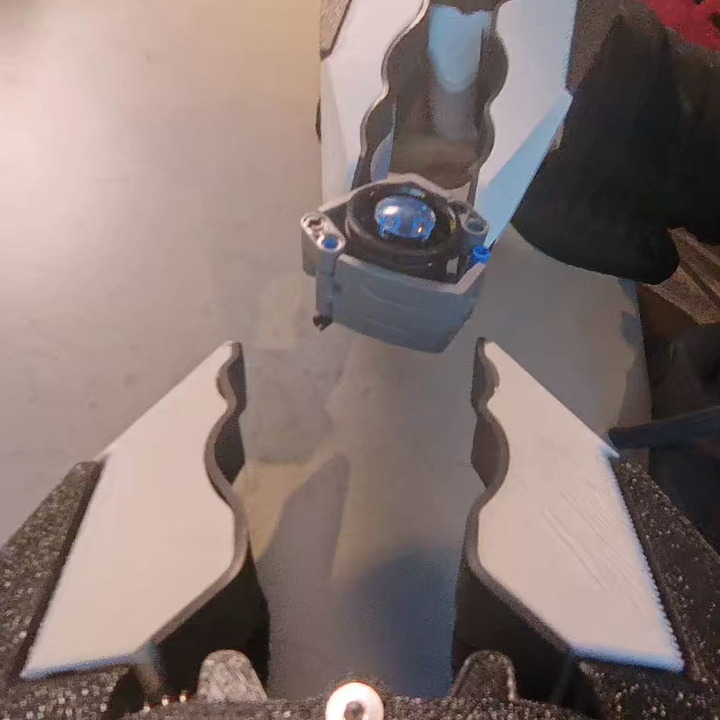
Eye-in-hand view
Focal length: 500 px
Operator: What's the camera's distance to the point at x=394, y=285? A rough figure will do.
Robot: roughly 0.13m
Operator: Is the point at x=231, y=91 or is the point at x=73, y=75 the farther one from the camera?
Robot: the point at x=231, y=91
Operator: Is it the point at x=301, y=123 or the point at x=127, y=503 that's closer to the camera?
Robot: the point at x=127, y=503
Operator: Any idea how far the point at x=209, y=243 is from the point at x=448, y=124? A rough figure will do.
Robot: roughly 0.11m
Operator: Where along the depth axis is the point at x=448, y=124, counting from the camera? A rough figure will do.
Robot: roughly 0.22m
